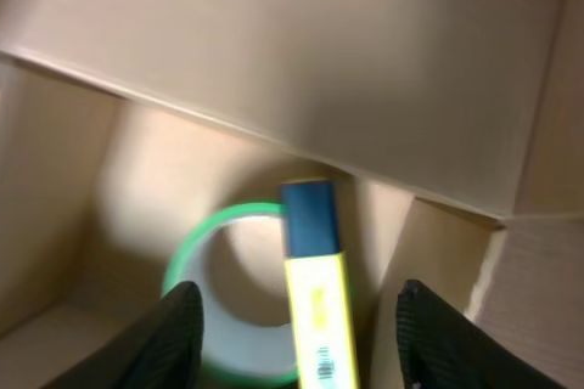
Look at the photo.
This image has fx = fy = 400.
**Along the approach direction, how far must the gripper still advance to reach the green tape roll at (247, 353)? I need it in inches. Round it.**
3 inches.

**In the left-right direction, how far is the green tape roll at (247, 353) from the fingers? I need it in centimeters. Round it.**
3 centimeters to the left.

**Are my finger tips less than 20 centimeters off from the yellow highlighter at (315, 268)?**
Yep.

